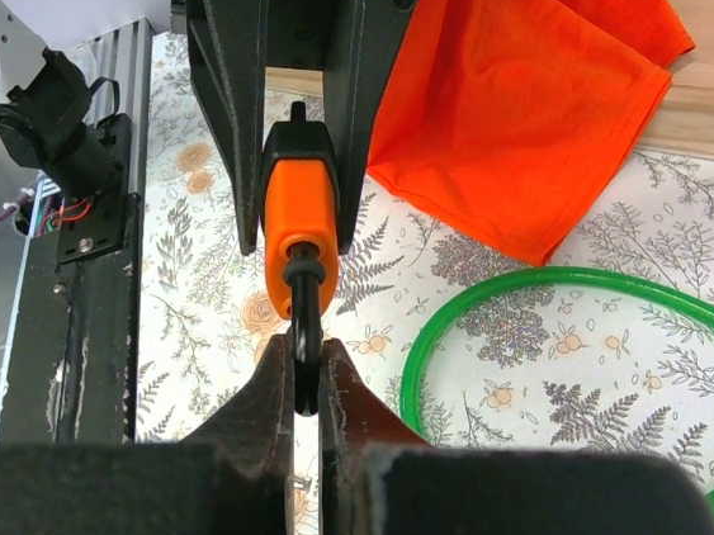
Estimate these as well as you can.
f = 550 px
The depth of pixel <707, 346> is 0.358m.
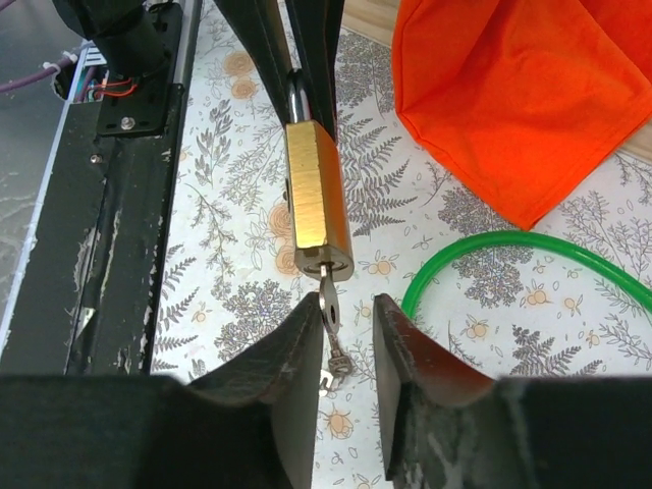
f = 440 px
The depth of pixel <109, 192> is 0.442m.
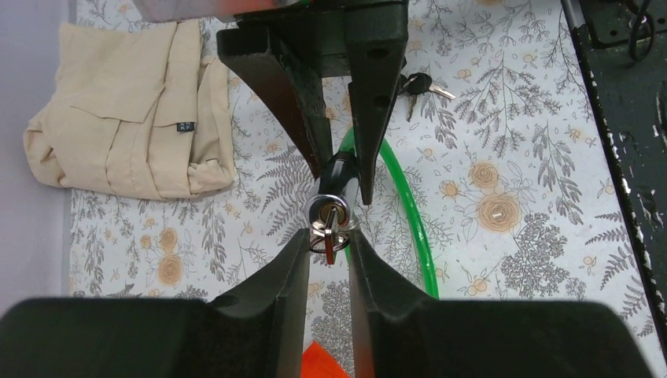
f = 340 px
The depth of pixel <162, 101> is 0.439m.
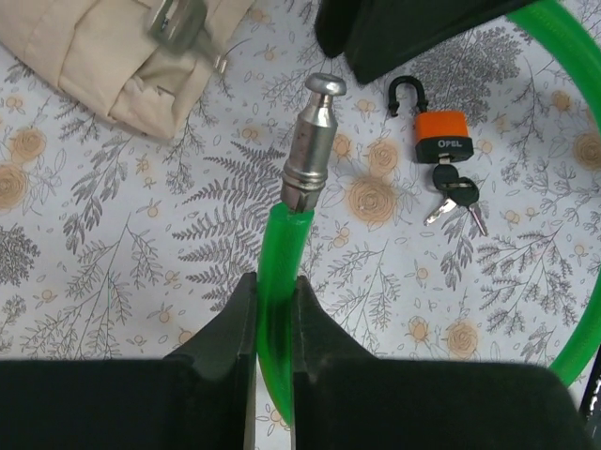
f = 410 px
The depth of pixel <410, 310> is 0.346m.
